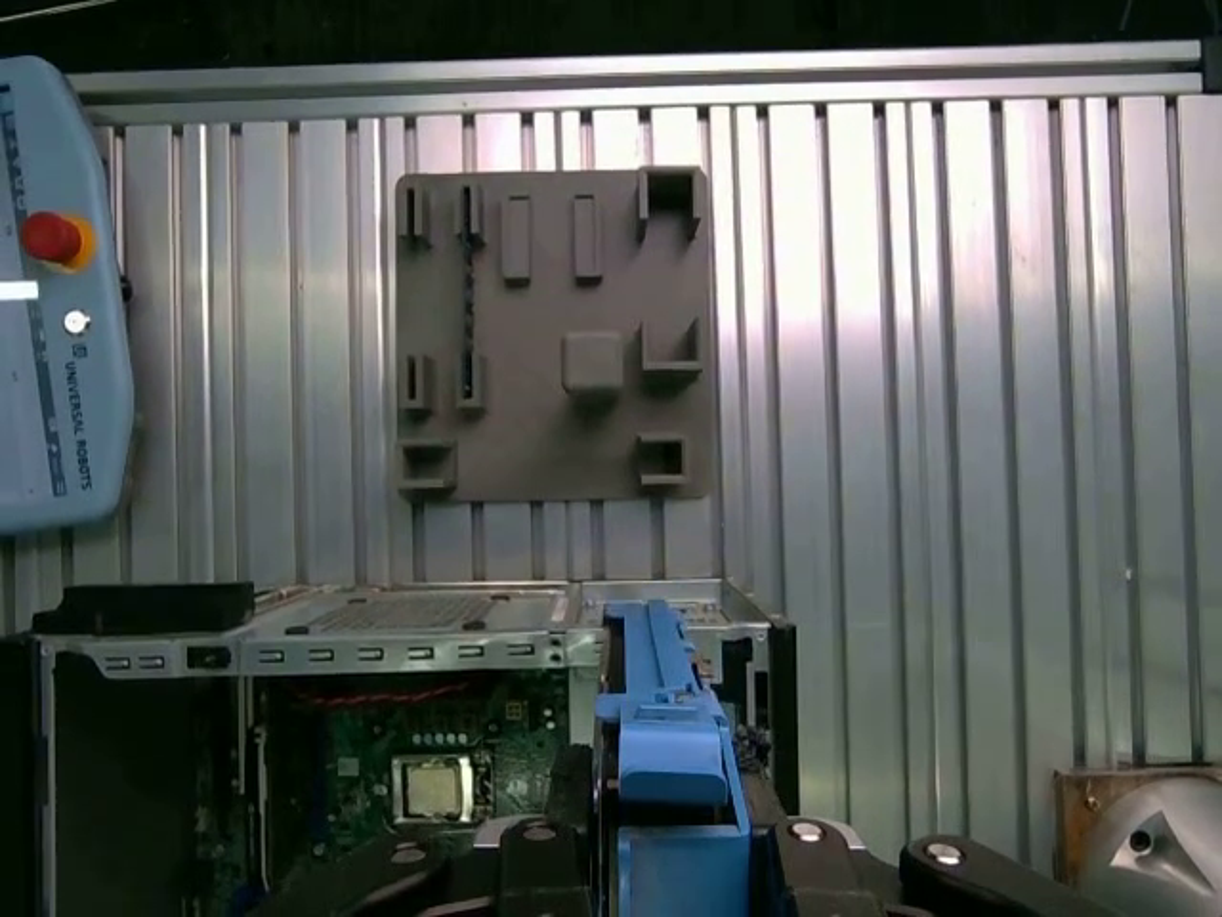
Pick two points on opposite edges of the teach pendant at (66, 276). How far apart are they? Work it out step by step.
True size ≈ 28.0 cm
Edges: (66, 81), (66, 526)
Size in the image = 526 − 81 = 445 px
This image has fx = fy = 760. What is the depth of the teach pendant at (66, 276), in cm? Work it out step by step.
Distance = focal length × true size ÷ size in the image = 760 × 28.0 ÷ 445 = 47.8 cm
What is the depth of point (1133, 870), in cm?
45.5
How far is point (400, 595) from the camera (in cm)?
43.6
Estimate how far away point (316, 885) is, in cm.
9.4
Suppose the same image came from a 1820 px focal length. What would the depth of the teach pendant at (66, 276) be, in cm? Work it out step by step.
Distance = focal length × true size ÷ size in the image = 1820 × 28.0 ÷ 445 = 114.5 cm
